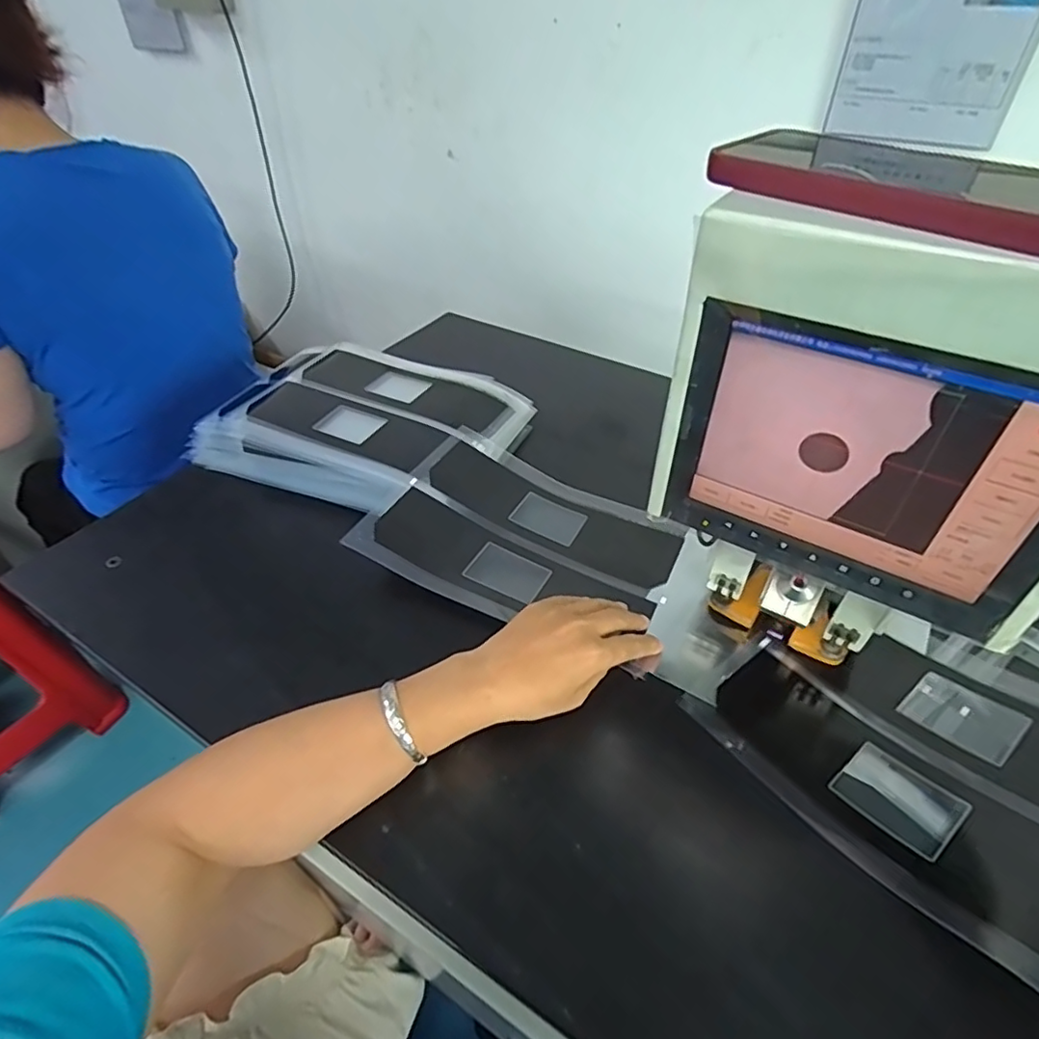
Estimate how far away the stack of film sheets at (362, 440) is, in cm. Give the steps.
Endpoints: (190, 460), (534, 406)
Actual span ≈ 40.8 cm
Span in pixels = √((534 - 190)² + (460 - 406)²) = 348 px
Focal length ≈ 600 px
Depth = focal length · actual span / span in pixels = 600 · 40.8 / 348 = 70.3 cm
